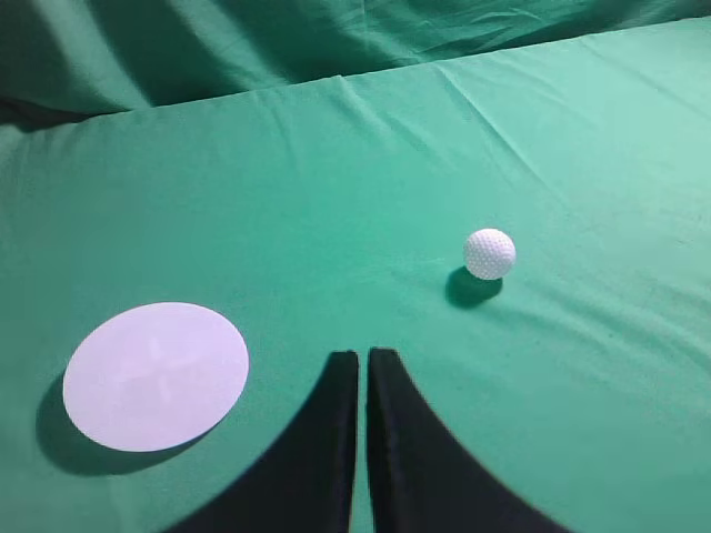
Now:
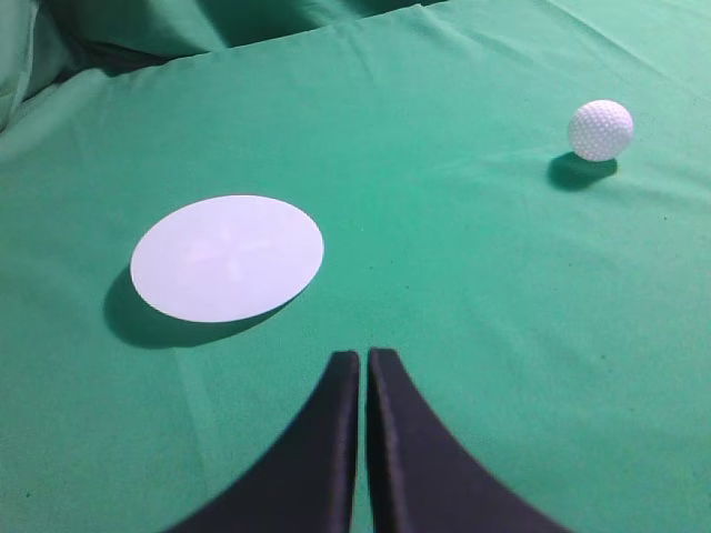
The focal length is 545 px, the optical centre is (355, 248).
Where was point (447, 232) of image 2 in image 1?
[359, 349]
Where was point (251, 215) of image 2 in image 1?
[180, 326]
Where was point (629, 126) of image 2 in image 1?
[512, 255]
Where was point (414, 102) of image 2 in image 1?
[333, 195]
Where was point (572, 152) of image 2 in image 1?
[466, 268]
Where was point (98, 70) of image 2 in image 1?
[12, 127]
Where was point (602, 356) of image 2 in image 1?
hidden
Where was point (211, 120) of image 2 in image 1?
[136, 200]
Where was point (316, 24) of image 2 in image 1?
[240, 88]
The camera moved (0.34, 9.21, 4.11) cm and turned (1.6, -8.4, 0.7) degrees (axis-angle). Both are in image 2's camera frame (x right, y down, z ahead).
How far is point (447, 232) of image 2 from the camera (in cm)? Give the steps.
In image 1: (359, 349)
Lens distortion: small
Corrected for the turn = (359, 349) rotated by (-1.6, 8.4, -0.7) degrees = (441, 366)
Parallax in y = 366 - 232 = 134 px
Pixels from centre = 366 - 248 = 118 px
Depth = (focal length * move down - pixels from centre * move ahead) / parallax = (545 * 9.21 - 118 * 4.11) / 134 = (5019.45 - 484.98) / 134 = 4534.47 / 134 = 33.8 cm
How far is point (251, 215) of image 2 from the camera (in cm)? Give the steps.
In image 1: (180, 326)
Lens distortion: small
Corrected for the turn = (180, 326) rotated by (-1.6, 8.4, -0.7) degrees = (265, 340)
Parallax in y = 340 - 215 = 125 px
Pixels from centre = 340 - 248 = 92 px
Depth = (focal length * move down - pixels from centre * move ahead) / parallax = (545 * 9.21 - 92 * 4.11) / 125 = (5019.45 - 378.12) / 125 = 4641.33 / 125 = 37.1 cm
